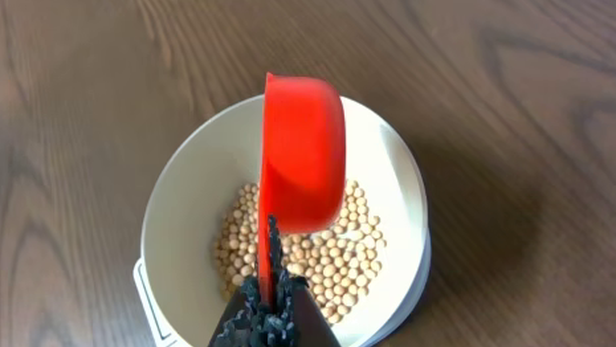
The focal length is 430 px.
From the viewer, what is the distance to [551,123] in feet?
1.095

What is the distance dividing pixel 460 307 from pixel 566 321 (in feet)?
0.191

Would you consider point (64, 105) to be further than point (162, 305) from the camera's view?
Yes

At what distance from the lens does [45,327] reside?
36.4cm

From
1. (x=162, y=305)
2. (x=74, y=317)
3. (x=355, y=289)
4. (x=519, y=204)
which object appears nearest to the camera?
(x=162, y=305)

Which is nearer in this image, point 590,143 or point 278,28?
point 590,143

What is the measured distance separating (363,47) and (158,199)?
0.245m

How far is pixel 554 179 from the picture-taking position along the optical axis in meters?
0.316

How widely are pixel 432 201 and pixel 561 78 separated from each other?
0.453 ft

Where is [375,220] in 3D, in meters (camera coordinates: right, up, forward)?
(0.043, -0.031, 0.289)

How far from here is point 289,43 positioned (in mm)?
437

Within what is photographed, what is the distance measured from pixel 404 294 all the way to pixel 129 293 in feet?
0.838

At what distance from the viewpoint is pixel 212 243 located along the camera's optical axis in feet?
0.997

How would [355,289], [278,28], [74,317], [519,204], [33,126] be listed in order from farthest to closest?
[33,126] → [278,28] → [74,317] → [519,204] → [355,289]

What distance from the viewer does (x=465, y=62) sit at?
1.231ft

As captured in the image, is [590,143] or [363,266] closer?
[363,266]

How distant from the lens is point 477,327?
0.942ft

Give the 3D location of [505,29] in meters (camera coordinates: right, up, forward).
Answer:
(0.165, 0.121, 0.379)

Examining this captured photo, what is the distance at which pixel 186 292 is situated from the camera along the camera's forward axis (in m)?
0.262

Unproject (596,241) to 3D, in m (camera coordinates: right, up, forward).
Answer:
(0.181, -0.043, 0.293)

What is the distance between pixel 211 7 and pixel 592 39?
0.374 m

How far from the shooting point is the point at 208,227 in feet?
0.995

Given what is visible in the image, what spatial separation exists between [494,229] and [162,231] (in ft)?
0.738
